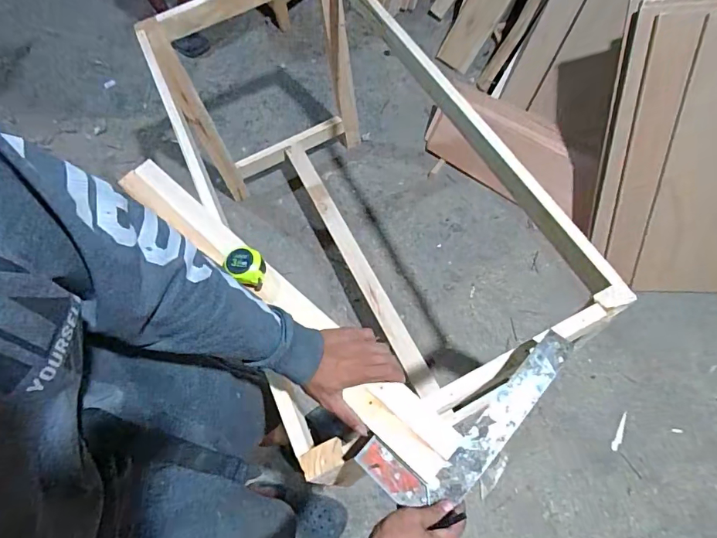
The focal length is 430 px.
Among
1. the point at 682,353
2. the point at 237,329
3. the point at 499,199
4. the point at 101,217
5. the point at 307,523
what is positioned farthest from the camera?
the point at 499,199

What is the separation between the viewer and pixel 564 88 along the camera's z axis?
59.52 inches

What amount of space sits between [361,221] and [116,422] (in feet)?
4.52

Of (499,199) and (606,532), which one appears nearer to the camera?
(606,532)

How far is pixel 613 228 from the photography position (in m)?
1.53

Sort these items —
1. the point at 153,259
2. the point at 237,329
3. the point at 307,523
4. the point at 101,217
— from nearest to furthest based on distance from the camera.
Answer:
the point at 101,217 → the point at 153,259 → the point at 237,329 → the point at 307,523

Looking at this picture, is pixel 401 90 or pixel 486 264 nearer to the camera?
pixel 486 264

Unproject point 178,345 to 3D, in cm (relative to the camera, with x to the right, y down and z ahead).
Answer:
(-18.5, 7.9, 44.3)

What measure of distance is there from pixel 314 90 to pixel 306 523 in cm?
182.0

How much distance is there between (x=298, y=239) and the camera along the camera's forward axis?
168.6 centimetres

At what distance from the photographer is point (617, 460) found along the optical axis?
1.25 m

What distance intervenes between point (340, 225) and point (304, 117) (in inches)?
29.19

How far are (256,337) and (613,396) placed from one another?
126.9 cm

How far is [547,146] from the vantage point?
1.62 meters

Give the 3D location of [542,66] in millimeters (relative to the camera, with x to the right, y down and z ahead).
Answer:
(651, -716, 1522)

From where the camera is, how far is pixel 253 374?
0.72m

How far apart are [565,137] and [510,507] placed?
1248 millimetres

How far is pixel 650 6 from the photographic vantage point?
3.654 feet

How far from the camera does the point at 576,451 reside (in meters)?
1.26

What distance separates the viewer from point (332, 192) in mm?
1750

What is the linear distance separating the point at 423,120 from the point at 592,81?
2.072ft

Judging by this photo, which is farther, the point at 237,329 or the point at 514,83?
the point at 514,83

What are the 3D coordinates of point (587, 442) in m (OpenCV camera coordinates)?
(0.675, 0.511, 1.269)
